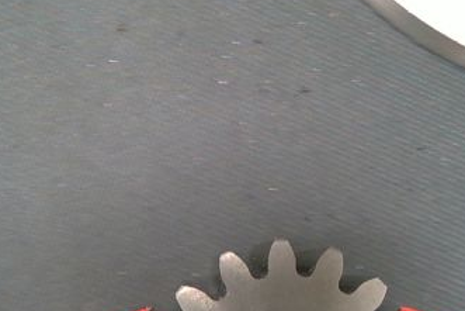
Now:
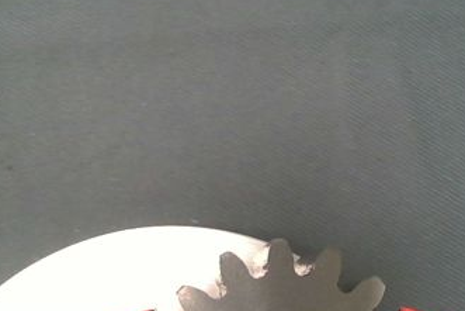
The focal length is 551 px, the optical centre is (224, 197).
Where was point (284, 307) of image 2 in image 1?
moved
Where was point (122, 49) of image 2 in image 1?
out of view
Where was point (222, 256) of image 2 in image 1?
moved
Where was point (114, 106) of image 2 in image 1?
out of view
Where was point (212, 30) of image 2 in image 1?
out of view
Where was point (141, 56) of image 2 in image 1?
out of view
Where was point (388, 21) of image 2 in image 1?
out of view
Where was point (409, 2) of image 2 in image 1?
out of view
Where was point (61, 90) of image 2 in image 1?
out of view
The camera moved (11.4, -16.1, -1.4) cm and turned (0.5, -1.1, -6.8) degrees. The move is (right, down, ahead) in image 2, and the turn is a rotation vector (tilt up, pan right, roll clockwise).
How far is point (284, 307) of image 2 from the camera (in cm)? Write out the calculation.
In image 1: it moved, so can't triangulate
Depth by eye ≈ 8.3 cm
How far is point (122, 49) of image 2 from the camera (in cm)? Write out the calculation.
In image 1: out of view, so can't triangulate
Depth by eye ≈ 15.1 cm
